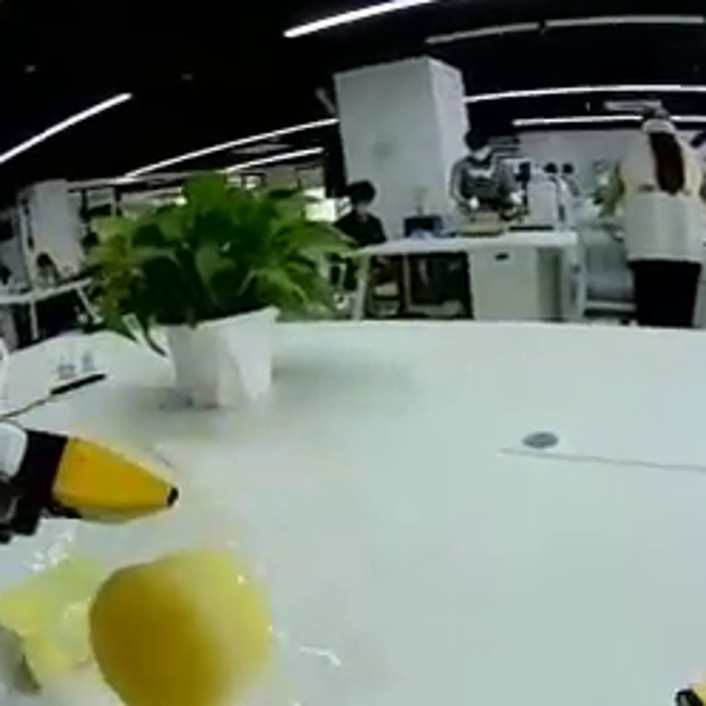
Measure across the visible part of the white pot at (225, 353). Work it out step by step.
Actual span ≈ 13.1 cm
Opposite edges: (178, 371), (270, 354)
Span in the image = √((270 - 178)² + (371 - 354)²) = 94 px
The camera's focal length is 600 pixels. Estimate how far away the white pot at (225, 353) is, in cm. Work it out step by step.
Depth = focal length × actual span / span in the image = 600 × 13.1 / 94 = 83.6 cm
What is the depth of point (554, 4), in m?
3.57
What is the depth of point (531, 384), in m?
0.76
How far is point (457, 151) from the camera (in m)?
5.37
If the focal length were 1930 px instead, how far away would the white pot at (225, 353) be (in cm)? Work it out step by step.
Depth = focal length × actual span / span in the image = 1930 × 13.1 / 94 = 269.0 cm
